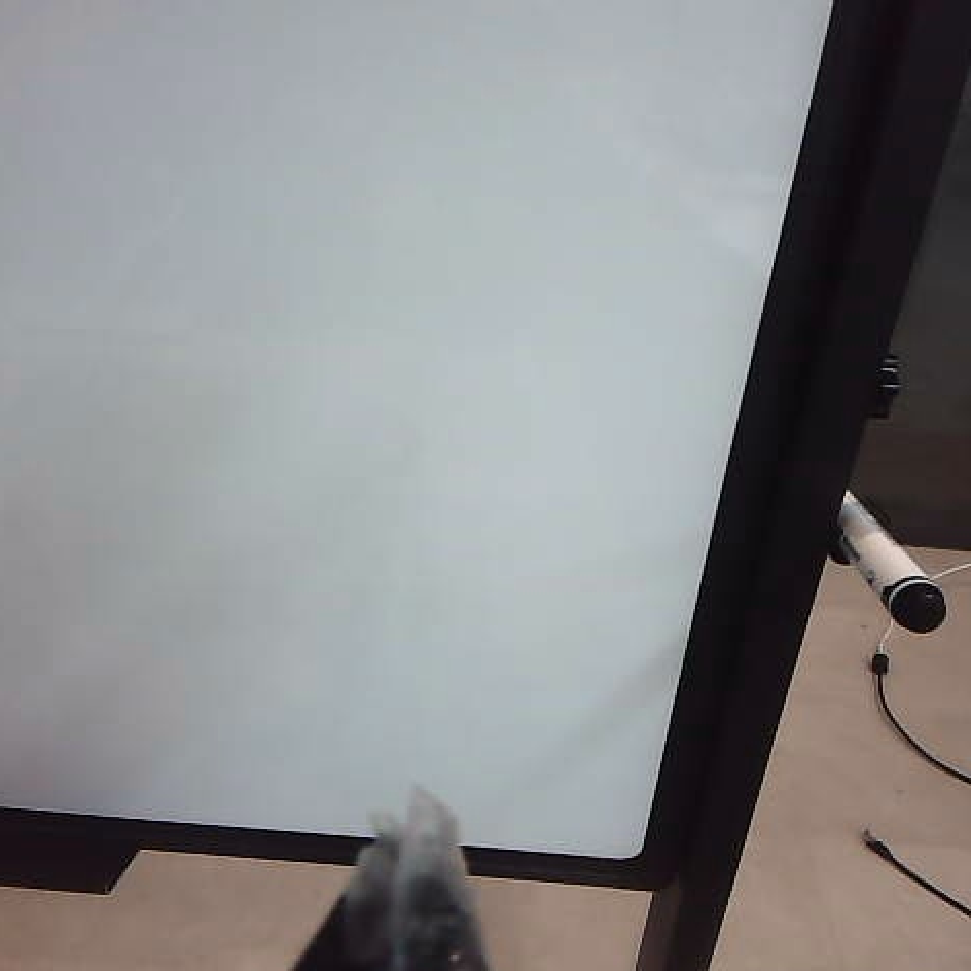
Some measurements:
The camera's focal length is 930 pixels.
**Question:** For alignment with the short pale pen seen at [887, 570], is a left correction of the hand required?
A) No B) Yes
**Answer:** A) No

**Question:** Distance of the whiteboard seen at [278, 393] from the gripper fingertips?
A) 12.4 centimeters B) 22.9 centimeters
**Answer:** B) 22.9 centimeters

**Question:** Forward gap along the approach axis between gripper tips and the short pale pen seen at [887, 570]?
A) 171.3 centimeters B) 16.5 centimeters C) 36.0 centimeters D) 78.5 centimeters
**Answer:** B) 16.5 centimeters

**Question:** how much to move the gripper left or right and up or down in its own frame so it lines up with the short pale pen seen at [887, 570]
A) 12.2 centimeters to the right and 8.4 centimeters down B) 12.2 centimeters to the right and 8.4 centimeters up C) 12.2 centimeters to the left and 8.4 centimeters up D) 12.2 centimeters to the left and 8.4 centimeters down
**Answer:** A) 12.2 centimeters to the right and 8.4 centimeters down

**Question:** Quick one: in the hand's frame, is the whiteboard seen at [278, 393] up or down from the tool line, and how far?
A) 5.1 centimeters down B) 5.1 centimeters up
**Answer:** A) 5.1 centimeters down

